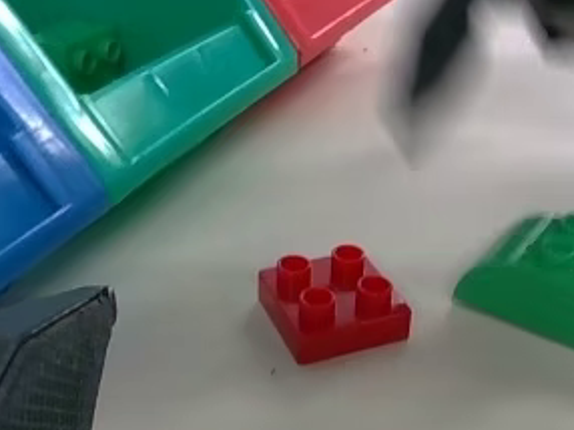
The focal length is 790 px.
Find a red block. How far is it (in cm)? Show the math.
Position in the image: (332, 306)
Endpoints: (269, 316), (392, 286)
Size in pixels = sqrt((392 - 269)^2 + (316 - 286)^2) = 127 px
Physical size ≈ 3.2 cm
Distance from the camera = focal length * physical size / size in pixels = 790 * 3.2 / 127 = 19.9 cm
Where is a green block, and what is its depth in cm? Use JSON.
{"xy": [558, 278], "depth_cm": 20.2}
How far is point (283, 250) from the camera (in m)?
0.239
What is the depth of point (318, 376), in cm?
19.2
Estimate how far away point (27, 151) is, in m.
0.184
